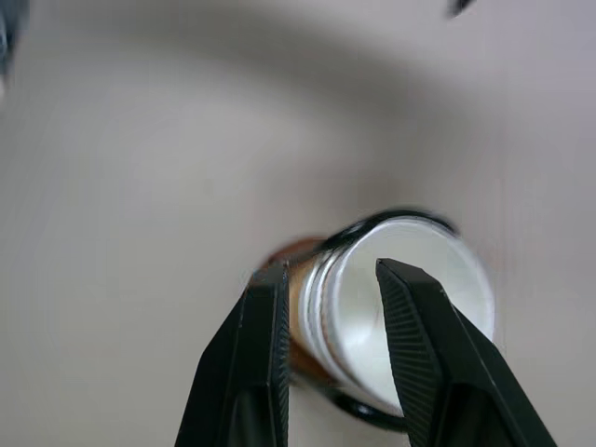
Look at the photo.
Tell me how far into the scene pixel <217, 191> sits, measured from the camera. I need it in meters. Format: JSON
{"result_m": 0.265}

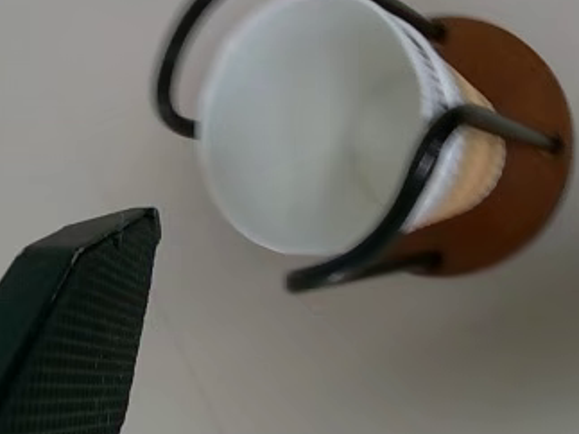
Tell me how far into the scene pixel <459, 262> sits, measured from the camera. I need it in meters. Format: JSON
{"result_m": 0.270}

